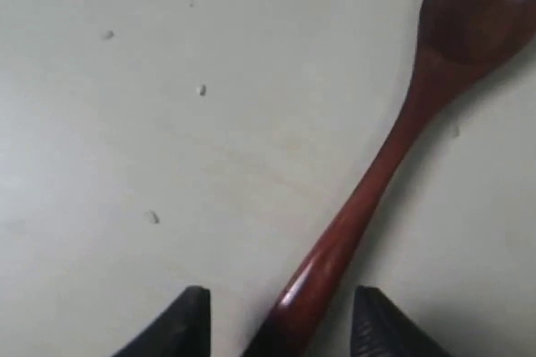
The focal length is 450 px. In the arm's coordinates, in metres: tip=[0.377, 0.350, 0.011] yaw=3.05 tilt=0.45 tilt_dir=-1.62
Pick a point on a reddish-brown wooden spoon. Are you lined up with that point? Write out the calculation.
Reddish-brown wooden spoon: pixel (467, 36)
Where the gripper would land: (283, 309)
Gap right in the image: about 0.058 m
Gap up in the image: about 0.088 m
Image right, in the arm's axes = (cos(yaw), sin(yaw)) = (cos(3.05), sin(3.05)) = (-0.996, 0.091)
Image up, in the arm's axes = (-sin(yaw), cos(yaw)) = (-0.091, -0.996)
Move = gap right * image right + gap up * image up = 0.058 * (-0.996, 0.091) + 0.088 * (-0.091, -0.996) = (-0.066, -0.082) m
New position = tip + move = (0.377, 0.350) + (-0.066, -0.082) = (0.311, 0.268) m
Length of the move = sqrt((-0.066)^2 + (-0.082)^2) = 0.105 m
Lined up (within 0.02 m)? 0.105 >= 0.02, so no
